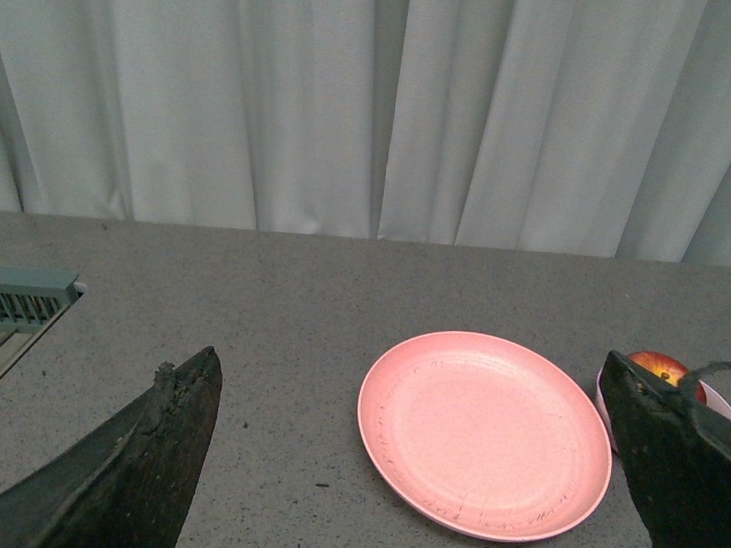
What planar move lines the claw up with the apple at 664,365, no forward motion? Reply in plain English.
The planar move that aligns the end effector with the apple at 664,365 is 27.0 centimeters to the right and 21.3 centimeters down.
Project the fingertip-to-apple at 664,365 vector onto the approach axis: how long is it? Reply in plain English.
In the pointing direction, the distance still to close between the jaws and the apple at 664,365 is 24.6 centimeters.
